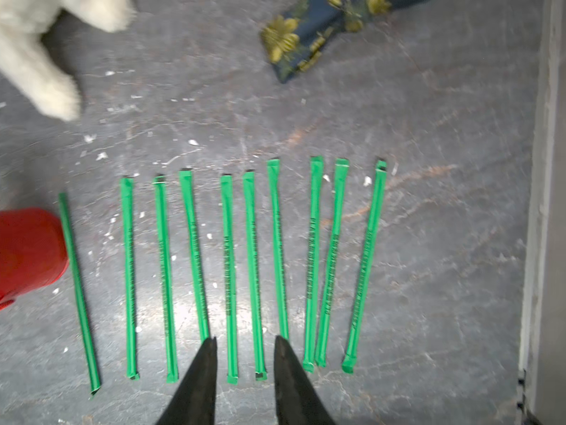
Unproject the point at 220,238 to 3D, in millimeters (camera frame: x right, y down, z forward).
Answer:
(-77, 30, 278)

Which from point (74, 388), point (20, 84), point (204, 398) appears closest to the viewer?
point (204, 398)

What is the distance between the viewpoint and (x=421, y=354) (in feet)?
1.040

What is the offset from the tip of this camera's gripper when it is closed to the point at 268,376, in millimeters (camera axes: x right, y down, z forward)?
(-7, 140, 202)

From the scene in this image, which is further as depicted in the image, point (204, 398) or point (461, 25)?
point (461, 25)

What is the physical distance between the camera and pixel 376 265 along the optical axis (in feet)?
0.993

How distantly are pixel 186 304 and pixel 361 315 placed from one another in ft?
0.698

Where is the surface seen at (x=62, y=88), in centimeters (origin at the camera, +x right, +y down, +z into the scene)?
(-23.7, -12.5, 22.3)

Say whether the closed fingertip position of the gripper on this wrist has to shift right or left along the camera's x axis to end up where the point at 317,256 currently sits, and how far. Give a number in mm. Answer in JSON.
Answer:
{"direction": "right", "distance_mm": 52}

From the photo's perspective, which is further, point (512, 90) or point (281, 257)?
point (512, 90)

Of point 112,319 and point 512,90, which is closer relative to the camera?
point 112,319

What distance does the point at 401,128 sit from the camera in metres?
0.296

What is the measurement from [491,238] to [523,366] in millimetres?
153

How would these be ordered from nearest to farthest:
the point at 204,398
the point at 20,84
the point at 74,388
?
the point at 204,398 → the point at 20,84 → the point at 74,388

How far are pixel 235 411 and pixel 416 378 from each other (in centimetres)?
22.8

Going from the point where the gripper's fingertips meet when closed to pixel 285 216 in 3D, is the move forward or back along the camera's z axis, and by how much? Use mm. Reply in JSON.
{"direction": "forward", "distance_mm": 192}

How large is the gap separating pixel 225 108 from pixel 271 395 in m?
0.331

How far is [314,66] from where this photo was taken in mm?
279

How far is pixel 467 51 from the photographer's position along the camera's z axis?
29.9cm

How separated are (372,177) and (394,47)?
0.448ft

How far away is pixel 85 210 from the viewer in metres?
0.256

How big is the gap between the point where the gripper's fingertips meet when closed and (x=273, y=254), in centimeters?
19.3

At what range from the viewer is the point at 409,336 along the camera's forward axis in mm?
314

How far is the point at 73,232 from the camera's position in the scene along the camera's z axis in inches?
10.08

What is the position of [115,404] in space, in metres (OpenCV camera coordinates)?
(-0.214, 0.230, 0.276)

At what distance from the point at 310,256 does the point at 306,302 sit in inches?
2.10

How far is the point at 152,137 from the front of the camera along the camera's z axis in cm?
26.1
